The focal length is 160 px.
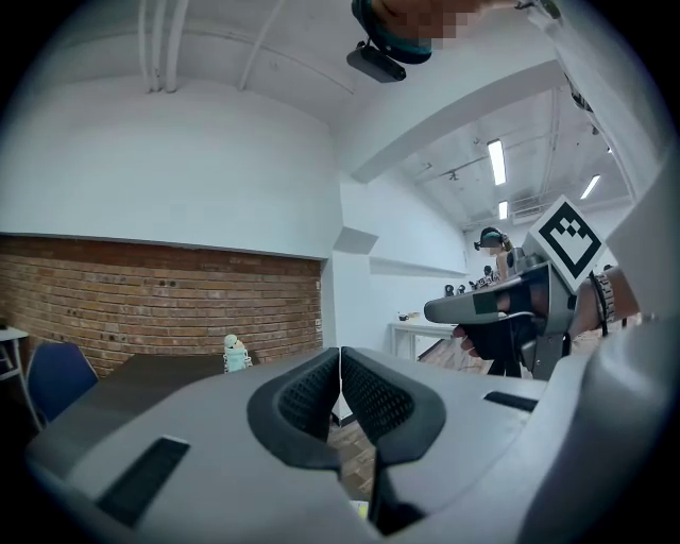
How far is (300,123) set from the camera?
152.8 centimetres

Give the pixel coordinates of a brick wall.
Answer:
(159, 298)

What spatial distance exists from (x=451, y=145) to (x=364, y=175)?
2.013m

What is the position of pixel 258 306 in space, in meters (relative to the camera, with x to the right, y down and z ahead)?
(-0.628, 0.297, 1.164)

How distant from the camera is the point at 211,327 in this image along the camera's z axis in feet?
3.054

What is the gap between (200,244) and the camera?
86.3cm

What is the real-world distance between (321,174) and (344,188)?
0.404 metres

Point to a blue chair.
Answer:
(53, 377)

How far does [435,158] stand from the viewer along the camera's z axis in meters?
2.288

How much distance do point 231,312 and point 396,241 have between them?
2.112m

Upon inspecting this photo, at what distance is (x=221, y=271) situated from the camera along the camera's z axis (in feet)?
3.419

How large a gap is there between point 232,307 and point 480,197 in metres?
5.296

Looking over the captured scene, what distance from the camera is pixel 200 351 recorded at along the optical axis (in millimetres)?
846

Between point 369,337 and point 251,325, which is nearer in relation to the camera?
point 251,325

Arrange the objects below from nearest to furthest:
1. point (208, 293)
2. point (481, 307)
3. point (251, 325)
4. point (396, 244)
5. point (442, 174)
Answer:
point (481, 307)
point (208, 293)
point (251, 325)
point (396, 244)
point (442, 174)

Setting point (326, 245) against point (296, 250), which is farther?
point (326, 245)

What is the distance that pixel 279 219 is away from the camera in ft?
4.048

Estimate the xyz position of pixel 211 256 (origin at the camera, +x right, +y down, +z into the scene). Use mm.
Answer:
(-942, -89, 1013)

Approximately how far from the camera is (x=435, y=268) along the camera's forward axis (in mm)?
2904
